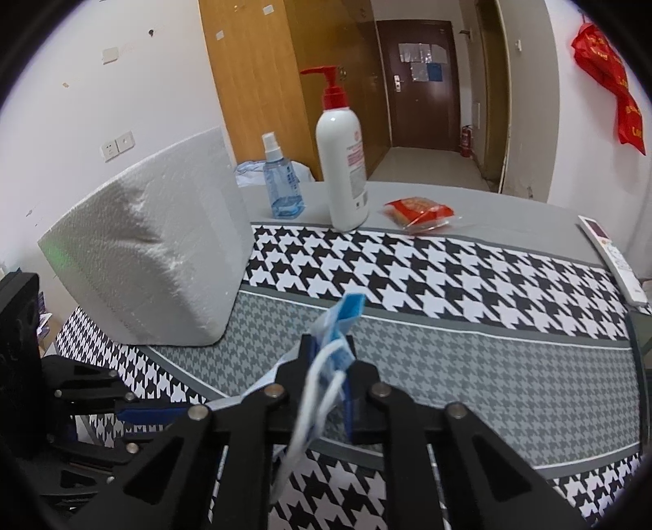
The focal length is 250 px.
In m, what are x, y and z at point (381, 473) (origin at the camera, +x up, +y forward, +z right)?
(-0.116, 0.111, 0.032)

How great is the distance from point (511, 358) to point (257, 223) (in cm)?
36.3

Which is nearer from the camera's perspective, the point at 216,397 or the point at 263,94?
the point at 216,397

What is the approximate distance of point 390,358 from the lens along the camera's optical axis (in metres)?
0.172

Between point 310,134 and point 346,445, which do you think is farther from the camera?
point 310,134

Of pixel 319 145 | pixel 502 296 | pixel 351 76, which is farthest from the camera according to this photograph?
pixel 351 76

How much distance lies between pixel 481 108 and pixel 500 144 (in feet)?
1.890

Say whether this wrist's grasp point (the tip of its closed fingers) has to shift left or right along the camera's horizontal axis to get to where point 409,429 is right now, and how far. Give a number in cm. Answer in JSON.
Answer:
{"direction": "right", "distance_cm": 2.3}

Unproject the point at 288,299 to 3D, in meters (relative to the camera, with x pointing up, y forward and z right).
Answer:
(-0.020, 0.235, -0.036)

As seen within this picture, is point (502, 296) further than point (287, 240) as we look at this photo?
No

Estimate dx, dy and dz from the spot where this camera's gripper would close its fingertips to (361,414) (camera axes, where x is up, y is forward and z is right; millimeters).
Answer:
(-7, -58, 10)

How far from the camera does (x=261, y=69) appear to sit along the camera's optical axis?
0.993 meters

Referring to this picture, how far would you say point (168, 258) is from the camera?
0.146 m

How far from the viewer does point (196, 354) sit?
199 mm

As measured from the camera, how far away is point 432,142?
3.018 m

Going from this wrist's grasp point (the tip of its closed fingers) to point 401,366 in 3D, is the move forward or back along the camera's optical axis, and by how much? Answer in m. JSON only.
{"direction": "forward", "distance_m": 0.035}

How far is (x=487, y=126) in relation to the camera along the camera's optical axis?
178.9 centimetres

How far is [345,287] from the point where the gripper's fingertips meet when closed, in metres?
0.109

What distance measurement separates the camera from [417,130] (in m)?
2.982

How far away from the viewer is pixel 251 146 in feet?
4.566

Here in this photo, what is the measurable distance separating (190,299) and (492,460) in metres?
0.197

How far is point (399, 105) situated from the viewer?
2819 mm

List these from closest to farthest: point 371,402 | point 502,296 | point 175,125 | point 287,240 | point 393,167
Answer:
point 371,402 < point 502,296 < point 287,240 < point 175,125 < point 393,167

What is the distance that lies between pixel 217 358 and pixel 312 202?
0.283 metres

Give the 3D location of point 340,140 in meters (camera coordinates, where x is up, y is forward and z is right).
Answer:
(0.142, 0.232, 0.014)

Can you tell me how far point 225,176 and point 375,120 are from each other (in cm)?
285.8

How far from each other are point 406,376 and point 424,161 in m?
3.151
